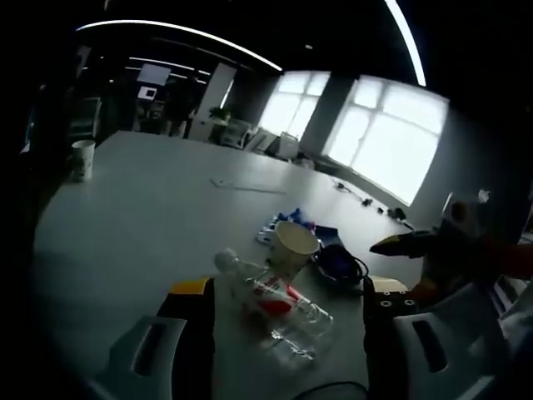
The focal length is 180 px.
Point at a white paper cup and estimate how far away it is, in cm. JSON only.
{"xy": [295, 243], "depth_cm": 27.5}
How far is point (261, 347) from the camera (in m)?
0.147
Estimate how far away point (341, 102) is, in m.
2.661
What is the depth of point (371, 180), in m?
2.330
